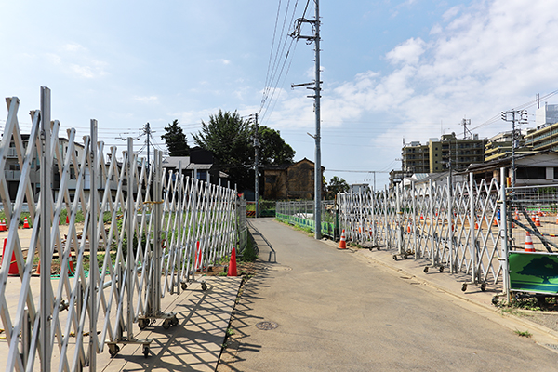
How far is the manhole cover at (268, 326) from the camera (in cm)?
543.8
